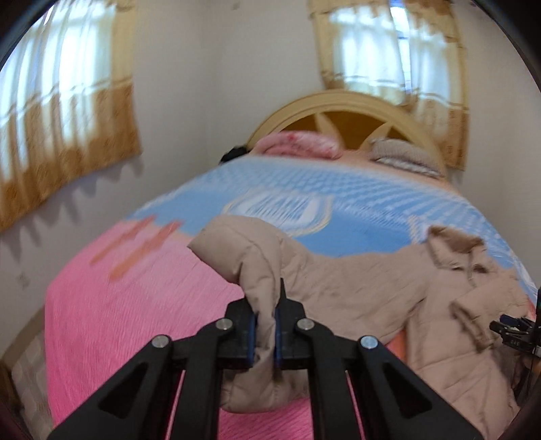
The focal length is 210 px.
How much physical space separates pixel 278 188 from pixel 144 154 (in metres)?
1.238

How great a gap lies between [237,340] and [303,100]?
6.346 feet

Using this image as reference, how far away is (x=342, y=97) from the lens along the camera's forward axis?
142.1 centimetres

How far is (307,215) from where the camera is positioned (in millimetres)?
606

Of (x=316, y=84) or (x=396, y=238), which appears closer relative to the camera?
(x=396, y=238)

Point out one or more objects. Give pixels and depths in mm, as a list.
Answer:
- bedspread [135, 305]: 314 mm

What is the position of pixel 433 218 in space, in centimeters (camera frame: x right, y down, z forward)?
(64.9, -4.8, 60.7)

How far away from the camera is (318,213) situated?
0.619 metres

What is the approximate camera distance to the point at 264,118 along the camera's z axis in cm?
180.6

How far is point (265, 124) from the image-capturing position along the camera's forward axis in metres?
1.773

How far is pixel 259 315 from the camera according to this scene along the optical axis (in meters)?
0.085

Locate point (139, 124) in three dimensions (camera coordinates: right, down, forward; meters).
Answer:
(-0.962, -0.810, 1.221)

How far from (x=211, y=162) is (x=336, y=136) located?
138.2 cm

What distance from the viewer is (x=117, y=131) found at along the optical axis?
40.29 inches

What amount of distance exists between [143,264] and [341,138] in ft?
5.759

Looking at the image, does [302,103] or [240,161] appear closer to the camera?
[240,161]

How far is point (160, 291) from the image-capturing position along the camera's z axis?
0.350 metres
